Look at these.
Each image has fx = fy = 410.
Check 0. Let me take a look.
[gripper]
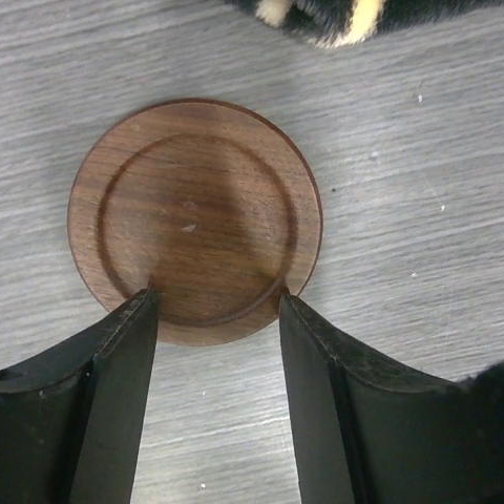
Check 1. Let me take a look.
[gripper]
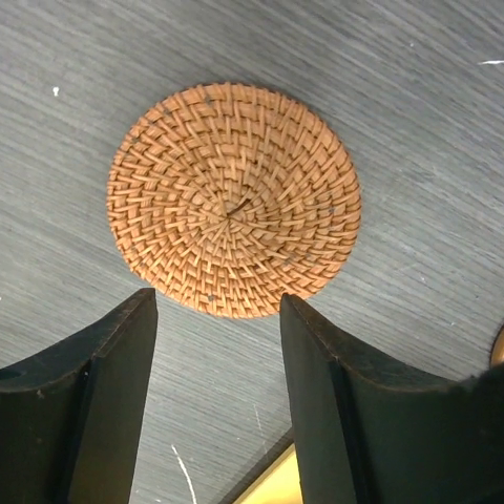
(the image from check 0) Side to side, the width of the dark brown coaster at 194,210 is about 9 centimetres.
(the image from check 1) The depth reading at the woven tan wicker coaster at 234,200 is 15 centimetres.
